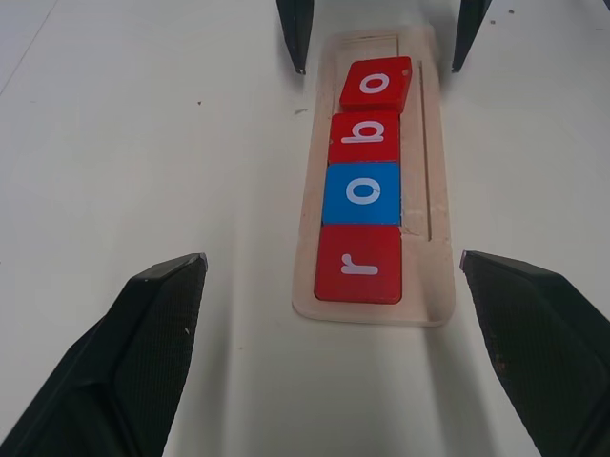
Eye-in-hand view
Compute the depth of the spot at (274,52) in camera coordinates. 231 millimetres
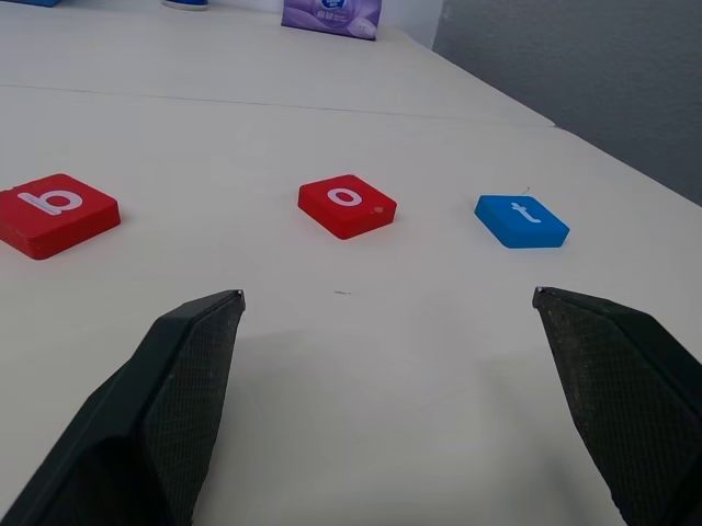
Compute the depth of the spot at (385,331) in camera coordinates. 140 millimetres
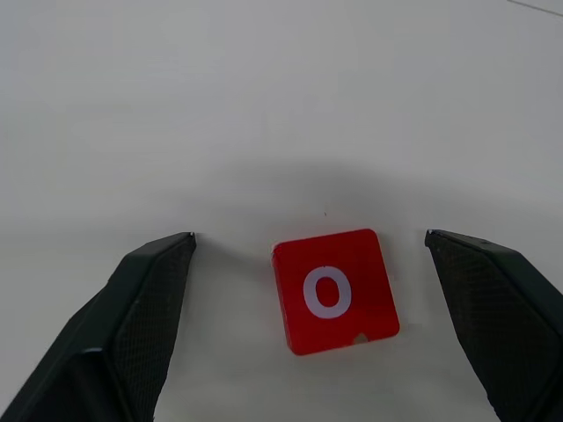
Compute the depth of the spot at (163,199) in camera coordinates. 106 millimetres
